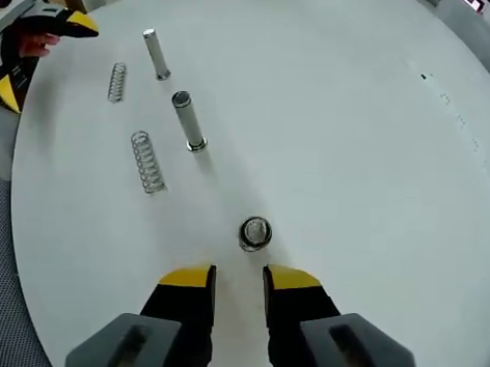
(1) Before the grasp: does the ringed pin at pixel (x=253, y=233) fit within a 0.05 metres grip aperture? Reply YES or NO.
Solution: YES
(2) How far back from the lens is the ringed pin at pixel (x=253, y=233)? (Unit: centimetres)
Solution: Its depth is about 14.7 centimetres.
